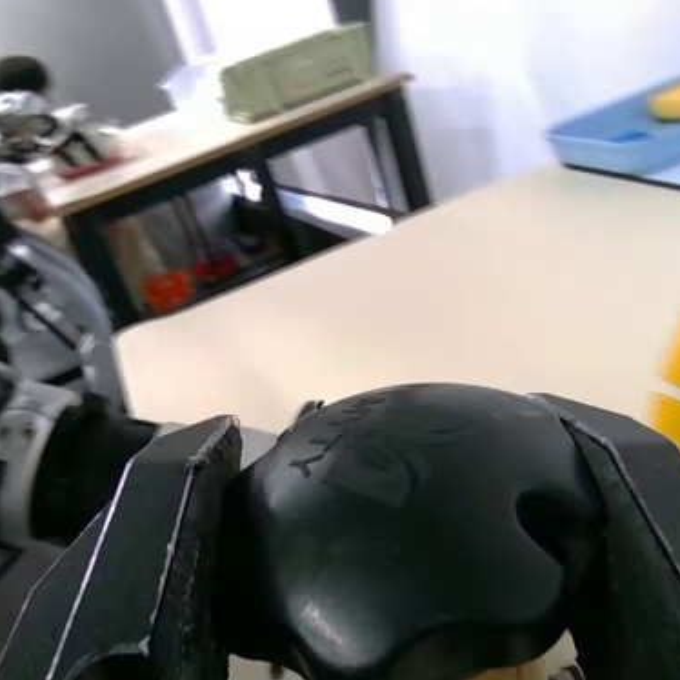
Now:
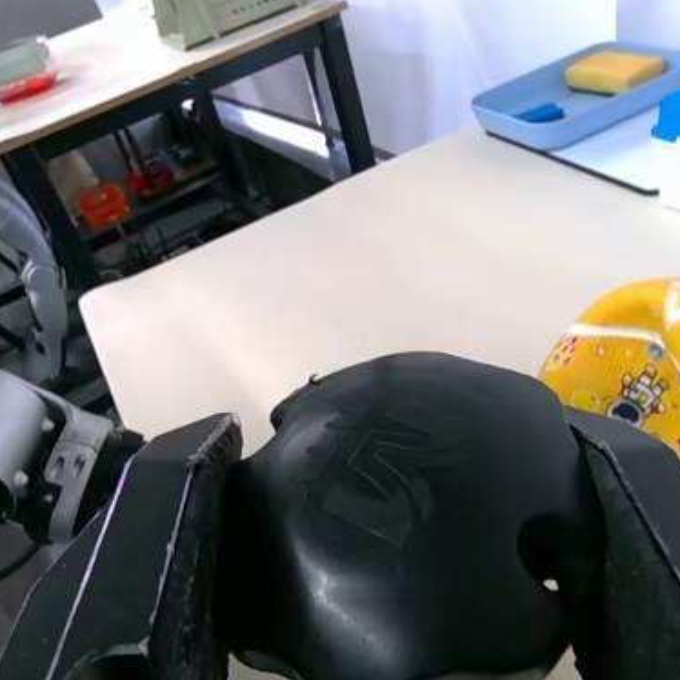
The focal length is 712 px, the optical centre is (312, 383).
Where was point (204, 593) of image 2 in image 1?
on the gripper
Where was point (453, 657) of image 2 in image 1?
on the gripper
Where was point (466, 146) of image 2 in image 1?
[543, 180]
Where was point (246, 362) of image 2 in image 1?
[291, 391]
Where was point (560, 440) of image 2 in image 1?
on the gripper
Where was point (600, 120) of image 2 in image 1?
out of view
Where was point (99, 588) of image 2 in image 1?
on the gripper
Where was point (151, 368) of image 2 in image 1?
[185, 401]
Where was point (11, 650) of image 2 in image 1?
on the gripper
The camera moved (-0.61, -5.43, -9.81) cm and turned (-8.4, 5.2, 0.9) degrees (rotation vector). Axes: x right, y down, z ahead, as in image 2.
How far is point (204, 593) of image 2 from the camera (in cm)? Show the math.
Same point in image 1: it moves with the camera, so can't triangulate
Depth ≈ 7.3 cm
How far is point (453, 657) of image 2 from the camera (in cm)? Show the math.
Same point in image 1: it moves with the camera, so can't triangulate
Depth ≈ 6.4 cm
